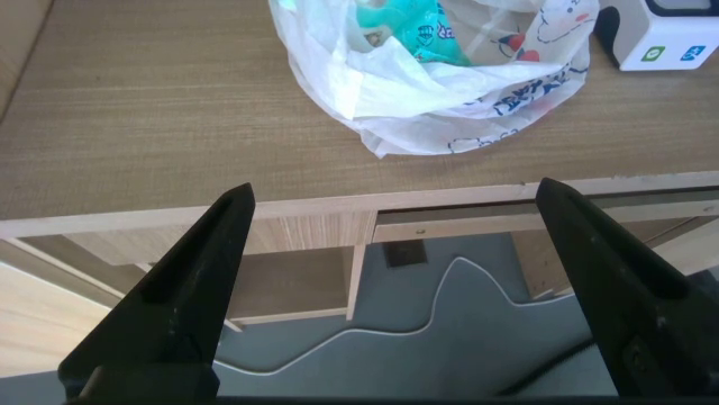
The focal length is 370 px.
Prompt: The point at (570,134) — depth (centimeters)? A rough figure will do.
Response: 34 cm from the camera.

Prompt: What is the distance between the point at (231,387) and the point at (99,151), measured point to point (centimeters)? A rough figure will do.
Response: 71 cm

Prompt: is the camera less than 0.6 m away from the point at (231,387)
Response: no

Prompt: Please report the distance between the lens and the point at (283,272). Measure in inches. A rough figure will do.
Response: The camera is 32 in from the point at (283,272).

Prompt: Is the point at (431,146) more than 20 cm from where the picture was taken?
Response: yes

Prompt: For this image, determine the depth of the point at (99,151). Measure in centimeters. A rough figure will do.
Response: Roughly 29 cm from the viewpoint.

